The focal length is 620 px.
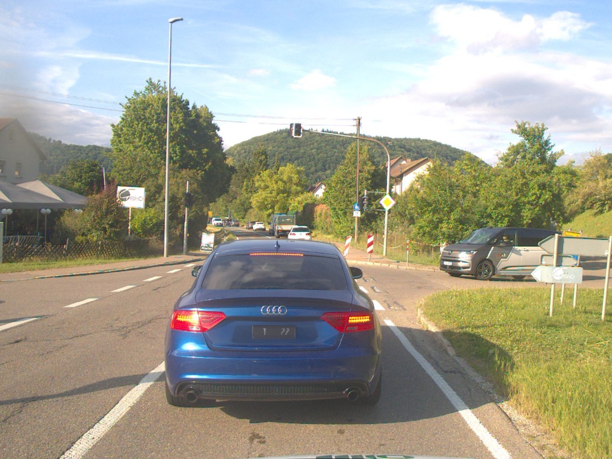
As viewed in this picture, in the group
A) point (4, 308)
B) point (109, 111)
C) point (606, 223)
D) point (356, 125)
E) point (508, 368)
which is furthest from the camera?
point (606, 223)

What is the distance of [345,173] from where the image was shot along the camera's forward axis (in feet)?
178

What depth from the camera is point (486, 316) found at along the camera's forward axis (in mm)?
10144

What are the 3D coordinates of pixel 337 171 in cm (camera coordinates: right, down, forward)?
(297, -514, 5711)

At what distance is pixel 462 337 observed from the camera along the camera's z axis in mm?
8292

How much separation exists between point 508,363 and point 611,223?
194 ft

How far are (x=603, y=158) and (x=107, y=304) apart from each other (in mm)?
77014

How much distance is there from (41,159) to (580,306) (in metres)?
53.4

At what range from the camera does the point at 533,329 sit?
29.8 feet

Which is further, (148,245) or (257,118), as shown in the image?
(257,118)

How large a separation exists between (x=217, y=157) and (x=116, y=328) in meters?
62.8

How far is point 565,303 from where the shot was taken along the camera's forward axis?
43.8ft

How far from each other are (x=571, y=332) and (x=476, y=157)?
66.0 feet

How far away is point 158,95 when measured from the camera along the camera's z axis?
77259mm

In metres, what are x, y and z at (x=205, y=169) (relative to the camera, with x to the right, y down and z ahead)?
(-11.19, -6.45, 69.76)

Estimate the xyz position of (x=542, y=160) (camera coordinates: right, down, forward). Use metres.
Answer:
(11.28, -3.13, 28.93)

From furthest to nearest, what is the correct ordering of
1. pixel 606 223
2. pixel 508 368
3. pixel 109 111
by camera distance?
1. pixel 606 223
2. pixel 109 111
3. pixel 508 368

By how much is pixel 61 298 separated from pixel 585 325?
1106 cm

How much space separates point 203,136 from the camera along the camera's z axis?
233ft

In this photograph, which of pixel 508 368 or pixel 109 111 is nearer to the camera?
pixel 508 368

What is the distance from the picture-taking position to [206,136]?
236 ft

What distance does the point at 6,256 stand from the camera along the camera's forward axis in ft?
79.9

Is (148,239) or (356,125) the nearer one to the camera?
(148,239)
